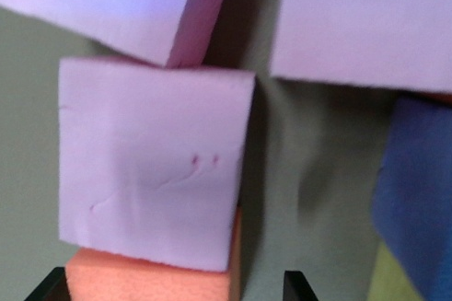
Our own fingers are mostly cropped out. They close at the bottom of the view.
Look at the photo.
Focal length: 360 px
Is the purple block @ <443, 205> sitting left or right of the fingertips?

right

